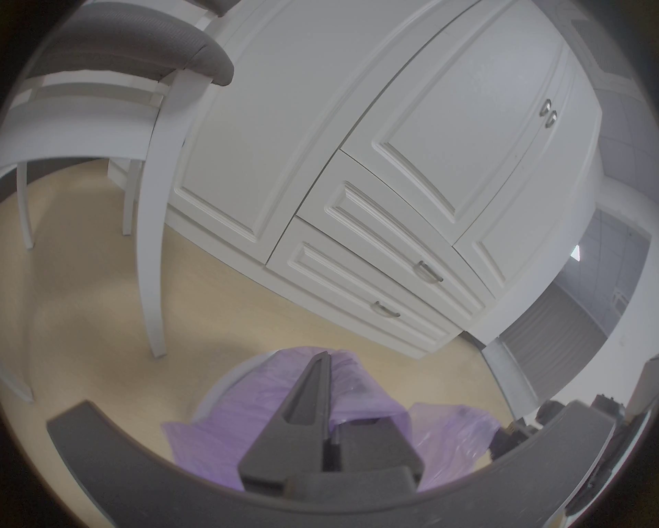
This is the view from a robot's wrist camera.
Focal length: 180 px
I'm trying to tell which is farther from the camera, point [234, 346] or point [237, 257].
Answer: Point [237, 257].
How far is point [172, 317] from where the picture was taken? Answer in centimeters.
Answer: 30.0 cm.
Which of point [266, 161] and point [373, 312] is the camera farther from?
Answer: Point [373, 312].
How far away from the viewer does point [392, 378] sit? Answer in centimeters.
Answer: 55.5 cm.
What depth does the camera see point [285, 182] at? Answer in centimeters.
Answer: 38.5 cm.
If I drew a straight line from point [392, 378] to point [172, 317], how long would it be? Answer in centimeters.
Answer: 69.0 cm.
